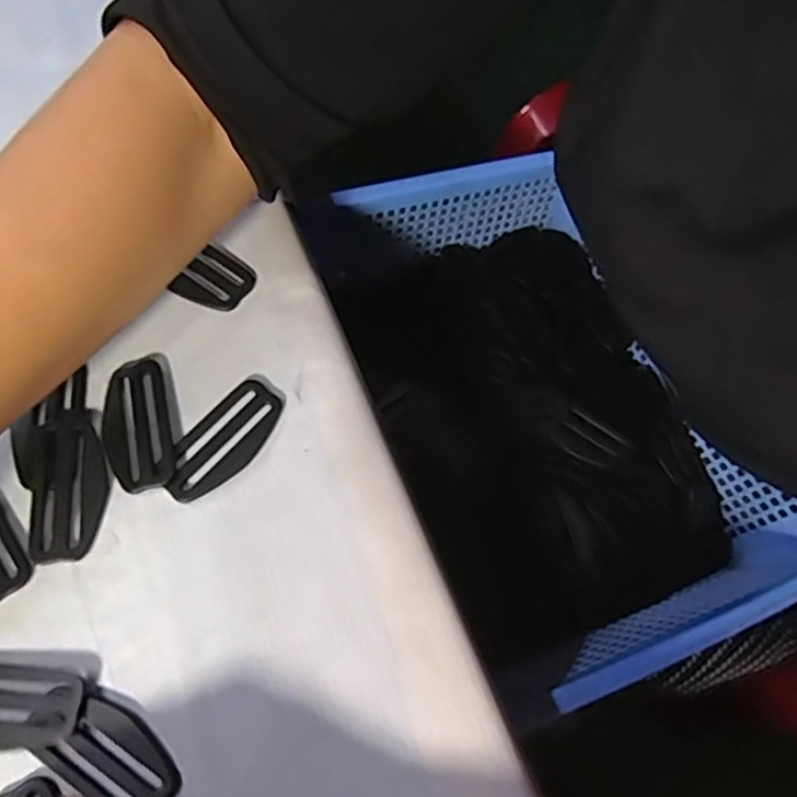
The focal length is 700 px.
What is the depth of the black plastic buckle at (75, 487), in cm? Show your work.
Endpoints: (77, 410), (65, 562)
Actual size ≈ 6.3 cm
Size in the image = √((77 - 65)² + (562 - 410)²) = 152 px
Depth = focal length × actual size / size in the image = 700 × 6.3 / 152 = 29.0 cm
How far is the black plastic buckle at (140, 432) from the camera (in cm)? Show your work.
Endpoints: (130, 362), (150, 489)
Actual size ≈ 5.5 cm
Size in the image = √((150 - 130)² + (489 - 362)²) = 129 px
Depth = focal length × actual size / size in the image = 700 × 5.5 / 129 = 29.8 cm
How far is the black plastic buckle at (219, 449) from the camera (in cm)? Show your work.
Endpoints: (169, 493), (277, 392)
Actual size ≈ 6.3 cm
Size in the image = √((277 - 169)² + (493 - 392)²) = 148 px
Depth = focal length × actual size / size in the image = 700 × 6.3 / 148 = 29.8 cm
